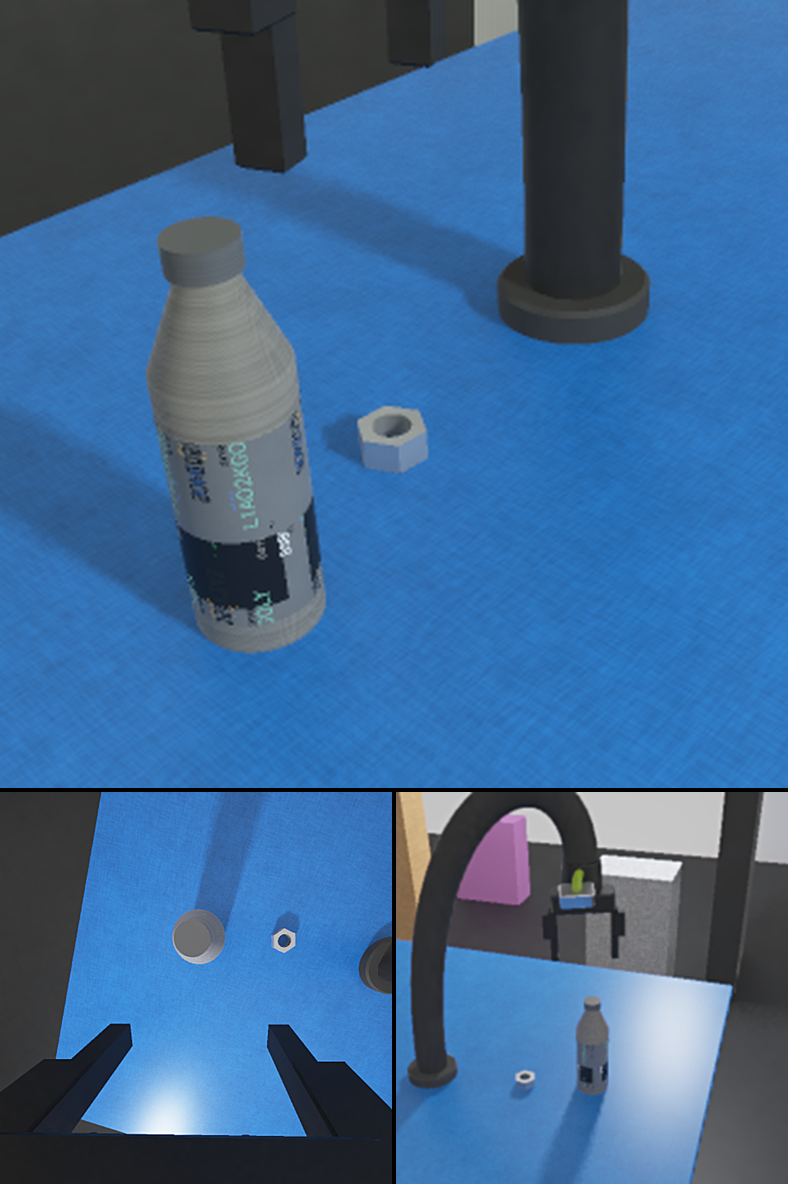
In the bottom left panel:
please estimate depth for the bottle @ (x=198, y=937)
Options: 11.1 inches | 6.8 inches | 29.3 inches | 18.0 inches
6.8 inches
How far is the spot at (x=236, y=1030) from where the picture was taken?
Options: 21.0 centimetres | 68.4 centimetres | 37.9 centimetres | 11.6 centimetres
37.9 centimetres
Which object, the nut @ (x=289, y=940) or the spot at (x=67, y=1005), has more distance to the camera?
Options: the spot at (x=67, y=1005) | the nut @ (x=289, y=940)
the spot at (x=67, y=1005)
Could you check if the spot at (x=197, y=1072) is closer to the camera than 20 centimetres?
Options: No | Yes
No
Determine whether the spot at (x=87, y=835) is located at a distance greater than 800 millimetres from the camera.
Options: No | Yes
Yes
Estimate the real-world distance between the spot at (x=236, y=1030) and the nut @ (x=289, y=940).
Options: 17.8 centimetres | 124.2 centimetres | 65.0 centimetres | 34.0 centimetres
17.8 centimetres
